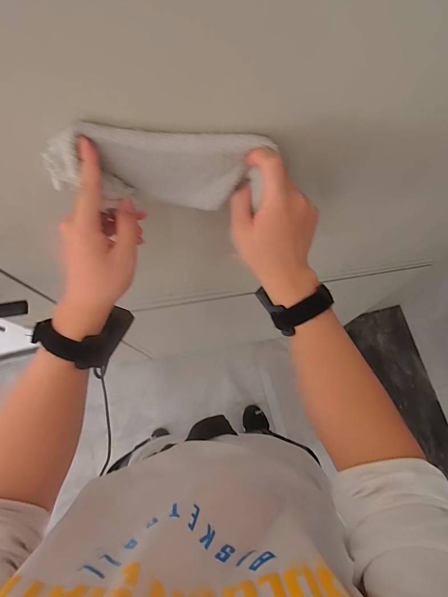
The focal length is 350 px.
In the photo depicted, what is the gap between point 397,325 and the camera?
4.850 feet

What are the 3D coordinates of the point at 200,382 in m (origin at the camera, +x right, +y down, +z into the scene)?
(-0.103, 0.364, 1.500)

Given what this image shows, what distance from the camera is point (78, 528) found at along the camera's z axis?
30.4 centimetres

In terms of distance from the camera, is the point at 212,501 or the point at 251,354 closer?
the point at 212,501

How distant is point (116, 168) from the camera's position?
314mm

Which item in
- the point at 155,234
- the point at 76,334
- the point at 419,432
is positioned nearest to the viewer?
the point at 76,334

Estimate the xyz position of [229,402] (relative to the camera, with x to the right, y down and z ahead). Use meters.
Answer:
(0.023, 0.445, 1.482)

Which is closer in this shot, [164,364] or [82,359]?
[82,359]

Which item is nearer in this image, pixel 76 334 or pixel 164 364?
pixel 76 334

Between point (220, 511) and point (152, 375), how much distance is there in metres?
1.173

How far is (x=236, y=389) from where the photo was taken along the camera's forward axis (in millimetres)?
1491

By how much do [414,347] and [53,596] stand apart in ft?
5.057

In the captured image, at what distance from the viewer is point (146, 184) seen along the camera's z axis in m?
0.336

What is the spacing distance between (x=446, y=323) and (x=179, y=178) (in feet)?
4.917

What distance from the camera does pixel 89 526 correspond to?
0.309 m

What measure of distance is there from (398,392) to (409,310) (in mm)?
363

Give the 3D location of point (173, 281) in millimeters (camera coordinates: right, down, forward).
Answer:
(-116, -40, 795)

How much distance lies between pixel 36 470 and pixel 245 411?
110.9cm

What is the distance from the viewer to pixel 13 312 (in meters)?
0.482

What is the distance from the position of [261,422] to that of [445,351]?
2.755 ft

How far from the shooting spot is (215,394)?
1.491 meters

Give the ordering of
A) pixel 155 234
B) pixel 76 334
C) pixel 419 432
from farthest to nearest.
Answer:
pixel 419 432, pixel 155 234, pixel 76 334

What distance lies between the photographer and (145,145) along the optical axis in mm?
296
